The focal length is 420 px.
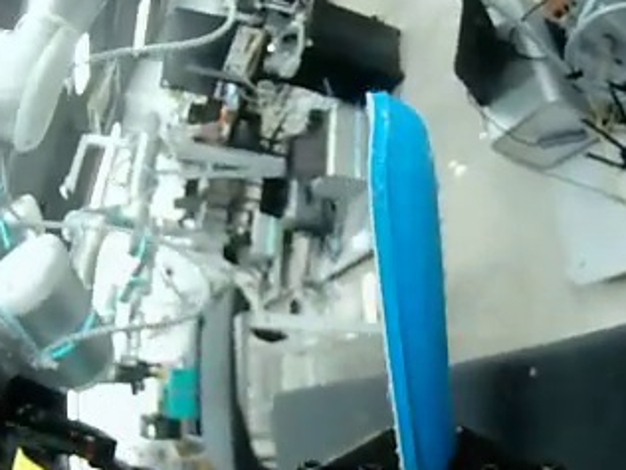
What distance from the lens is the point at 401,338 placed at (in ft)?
0.259

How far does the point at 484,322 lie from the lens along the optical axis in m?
1.209

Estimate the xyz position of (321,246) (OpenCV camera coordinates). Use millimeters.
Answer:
(51, 68, 2426)

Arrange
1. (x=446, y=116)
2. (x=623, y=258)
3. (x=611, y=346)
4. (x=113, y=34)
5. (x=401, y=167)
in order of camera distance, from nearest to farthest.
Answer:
1. (x=401, y=167)
2. (x=611, y=346)
3. (x=623, y=258)
4. (x=446, y=116)
5. (x=113, y=34)

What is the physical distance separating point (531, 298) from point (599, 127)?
1.697 feet

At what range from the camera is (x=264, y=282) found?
3.614m

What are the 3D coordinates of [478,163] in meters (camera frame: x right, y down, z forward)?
(0.561, -0.257, 1.361)

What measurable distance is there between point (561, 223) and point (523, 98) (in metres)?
0.336

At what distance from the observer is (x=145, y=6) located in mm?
4438

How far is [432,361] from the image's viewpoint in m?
0.079

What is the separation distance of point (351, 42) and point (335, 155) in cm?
59.7

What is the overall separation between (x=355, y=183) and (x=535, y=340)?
1.138 metres

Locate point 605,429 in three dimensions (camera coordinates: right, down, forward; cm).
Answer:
(14.3, 9.8, 15.6)

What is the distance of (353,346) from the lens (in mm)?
2029

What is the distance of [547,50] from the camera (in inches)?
25.47

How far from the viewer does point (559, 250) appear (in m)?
0.973

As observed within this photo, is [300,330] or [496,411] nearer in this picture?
[496,411]

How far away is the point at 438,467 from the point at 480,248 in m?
1.316

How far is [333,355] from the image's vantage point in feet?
7.298

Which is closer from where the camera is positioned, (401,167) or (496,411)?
(401,167)

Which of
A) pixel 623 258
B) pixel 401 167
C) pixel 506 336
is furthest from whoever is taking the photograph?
pixel 506 336

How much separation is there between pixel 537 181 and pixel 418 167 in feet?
3.919

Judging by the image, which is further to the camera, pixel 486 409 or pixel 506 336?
pixel 506 336
